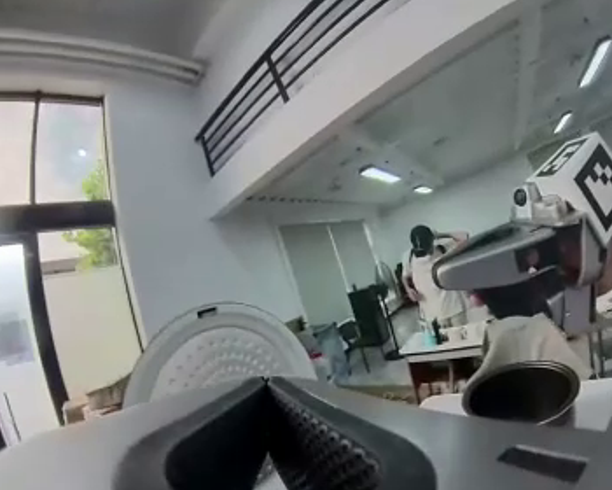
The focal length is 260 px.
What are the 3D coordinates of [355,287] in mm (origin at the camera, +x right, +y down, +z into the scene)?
(1021, 867, 5337)

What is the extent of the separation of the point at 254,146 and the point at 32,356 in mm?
3110

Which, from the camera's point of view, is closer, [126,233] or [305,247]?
[126,233]

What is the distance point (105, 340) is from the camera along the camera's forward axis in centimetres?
213.8

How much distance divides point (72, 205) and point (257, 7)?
3299mm

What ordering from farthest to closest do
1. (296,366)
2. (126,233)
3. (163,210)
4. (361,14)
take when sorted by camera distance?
(163,210)
(126,233)
(361,14)
(296,366)

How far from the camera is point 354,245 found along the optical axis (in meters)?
5.81

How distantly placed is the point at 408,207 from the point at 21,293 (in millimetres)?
7313

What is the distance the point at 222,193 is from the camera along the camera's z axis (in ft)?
9.99

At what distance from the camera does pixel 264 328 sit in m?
0.35

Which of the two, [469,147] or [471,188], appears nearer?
[469,147]

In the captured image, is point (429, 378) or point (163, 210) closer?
point (429, 378)

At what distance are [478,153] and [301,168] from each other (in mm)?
3830

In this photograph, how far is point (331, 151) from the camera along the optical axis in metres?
3.17

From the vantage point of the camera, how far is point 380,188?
532.4 centimetres

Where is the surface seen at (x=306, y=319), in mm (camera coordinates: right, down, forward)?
(28, 1157, 4018)

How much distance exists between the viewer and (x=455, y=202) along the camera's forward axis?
5867mm

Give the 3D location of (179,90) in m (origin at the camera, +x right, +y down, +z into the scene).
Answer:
(-1.965, -2.539, 3.566)

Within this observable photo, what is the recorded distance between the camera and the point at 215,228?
334.6 centimetres

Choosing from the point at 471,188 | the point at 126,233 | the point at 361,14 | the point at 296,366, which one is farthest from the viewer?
the point at 471,188

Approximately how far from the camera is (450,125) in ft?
10.93

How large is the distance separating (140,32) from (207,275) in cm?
394.7

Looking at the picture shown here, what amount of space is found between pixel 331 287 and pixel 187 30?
16.307ft
